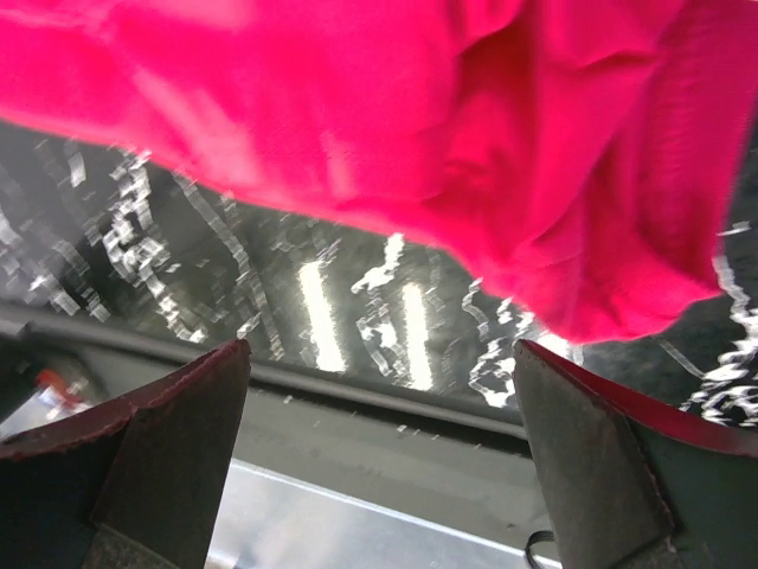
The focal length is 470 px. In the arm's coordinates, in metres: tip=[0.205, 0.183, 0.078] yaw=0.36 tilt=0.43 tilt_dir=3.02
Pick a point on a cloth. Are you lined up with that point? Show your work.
Cloth: pixel (553, 141)
Spot straight below the gripper: (440, 240)
Gap right in the image ~ 0.038 m
Gap up in the image ~ 0.062 m
Image right, in the arm's axes = (cos(yaw), sin(yaw)) = (cos(0.36), sin(0.36)) = (0.936, 0.352)
Image up, in the arm's axes = (-sin(yaw), cos(yaw)) = (-0.352, 0.936)
Move = gap right * image right + gap up * image up = 0.038 * (0.936, 0.352) + 0.062 * (-0.352, 0.936) = (0.014, 0.071) m
Target = tip + move = (0.205, 0.183) + (0.014, 0.071) = (0.219, 0.254) m
Distance to move = sqrt(0.014**2 + 0.071**2) = 0.072 m
Lined up (within 0.02 m)? 0.072 >= 0.02, so no
